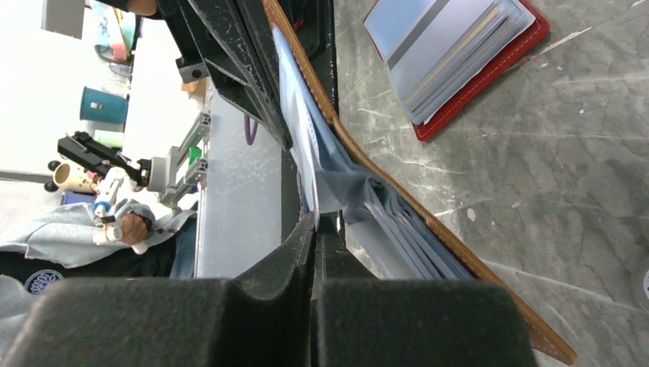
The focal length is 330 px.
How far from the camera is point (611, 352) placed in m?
0.149

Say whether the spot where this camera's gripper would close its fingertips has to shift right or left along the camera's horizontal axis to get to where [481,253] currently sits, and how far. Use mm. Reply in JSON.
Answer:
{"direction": "right", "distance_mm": 99}

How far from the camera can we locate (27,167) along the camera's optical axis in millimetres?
2346

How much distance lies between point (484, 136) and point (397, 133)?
0.259ft

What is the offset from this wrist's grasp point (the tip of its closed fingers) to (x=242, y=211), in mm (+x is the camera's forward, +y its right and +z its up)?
(402, -141, -30)

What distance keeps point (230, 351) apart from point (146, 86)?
280.3cm

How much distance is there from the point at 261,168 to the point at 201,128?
16.86 inches

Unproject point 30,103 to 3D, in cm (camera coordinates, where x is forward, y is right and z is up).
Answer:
(234.3, -213.6, 55.9)

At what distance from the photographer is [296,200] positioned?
1.301 ft

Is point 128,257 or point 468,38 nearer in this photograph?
point 468,38

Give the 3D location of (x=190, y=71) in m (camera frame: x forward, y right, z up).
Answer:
(0.208, -0.088, 0.069)

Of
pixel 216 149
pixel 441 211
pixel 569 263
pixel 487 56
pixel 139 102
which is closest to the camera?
pixel 569 263

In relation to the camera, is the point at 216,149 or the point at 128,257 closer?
the point at 216,149

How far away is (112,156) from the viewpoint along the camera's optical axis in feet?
3.083

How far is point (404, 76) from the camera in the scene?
0.251m

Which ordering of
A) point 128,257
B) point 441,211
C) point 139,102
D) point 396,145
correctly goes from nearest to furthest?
1. point 441,211
2. point 396,145
3. point 128,257
4. point 139,102

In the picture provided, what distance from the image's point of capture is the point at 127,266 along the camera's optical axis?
1007 millimetres

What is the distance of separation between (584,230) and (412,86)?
0.140 meters

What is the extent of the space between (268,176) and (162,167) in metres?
0.672

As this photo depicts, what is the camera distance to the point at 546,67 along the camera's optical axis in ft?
0.615

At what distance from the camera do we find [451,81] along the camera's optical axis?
0.222 metres

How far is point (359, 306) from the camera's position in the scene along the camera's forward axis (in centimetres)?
3.1

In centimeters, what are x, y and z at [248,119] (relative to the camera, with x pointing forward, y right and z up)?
(57.5, -14.2, 10.8)

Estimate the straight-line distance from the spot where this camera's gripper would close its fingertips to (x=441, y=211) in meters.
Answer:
0.119

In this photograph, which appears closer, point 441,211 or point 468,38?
point 468,38

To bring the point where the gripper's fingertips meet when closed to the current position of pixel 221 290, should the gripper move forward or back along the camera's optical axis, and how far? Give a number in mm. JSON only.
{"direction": "back", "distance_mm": 116}
